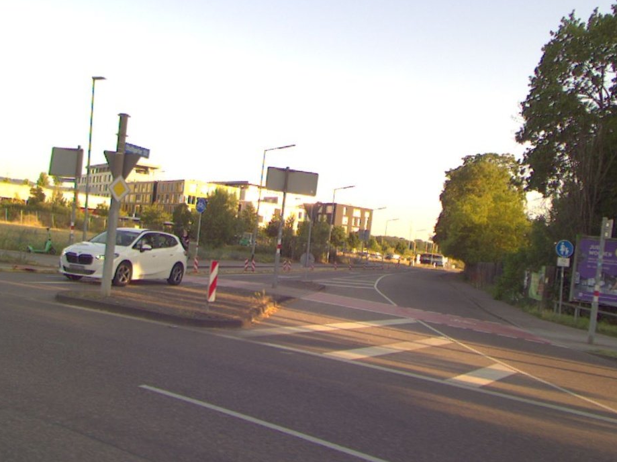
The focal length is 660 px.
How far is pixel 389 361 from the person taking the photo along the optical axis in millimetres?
10651

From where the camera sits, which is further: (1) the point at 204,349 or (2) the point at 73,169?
(2) the point at 73,169

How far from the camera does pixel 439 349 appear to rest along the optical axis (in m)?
13.2

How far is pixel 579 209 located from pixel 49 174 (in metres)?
21.9

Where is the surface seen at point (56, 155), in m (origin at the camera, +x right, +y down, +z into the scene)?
(-10.01, -2.87, 26.13)

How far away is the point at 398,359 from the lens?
36.1 ft

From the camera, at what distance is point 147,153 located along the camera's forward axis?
14415mm

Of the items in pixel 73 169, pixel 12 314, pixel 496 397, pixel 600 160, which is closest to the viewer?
pixel 496 397

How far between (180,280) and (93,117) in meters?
14.3

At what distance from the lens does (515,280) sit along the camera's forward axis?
3614cm

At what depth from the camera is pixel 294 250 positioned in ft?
212

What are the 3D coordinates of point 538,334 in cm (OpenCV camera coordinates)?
(697, 305, 2023)

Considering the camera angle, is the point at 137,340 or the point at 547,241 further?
the point at 547,241

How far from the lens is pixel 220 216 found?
200 feet

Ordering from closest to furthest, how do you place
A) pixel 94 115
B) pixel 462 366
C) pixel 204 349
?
pixel 204 349
pixel 462 366
pixel 94 115

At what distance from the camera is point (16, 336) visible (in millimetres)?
8367

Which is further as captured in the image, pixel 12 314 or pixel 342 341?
pixel 342 341

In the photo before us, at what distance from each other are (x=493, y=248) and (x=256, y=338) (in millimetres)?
55425

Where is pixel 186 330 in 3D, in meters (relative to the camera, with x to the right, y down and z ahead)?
(-2.07, 1.63, 11.14)

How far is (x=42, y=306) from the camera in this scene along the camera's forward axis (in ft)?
39.2

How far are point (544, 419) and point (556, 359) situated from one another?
23.6 feet

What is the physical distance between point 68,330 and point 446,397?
5.30 meters

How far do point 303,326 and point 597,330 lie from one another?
12.9m
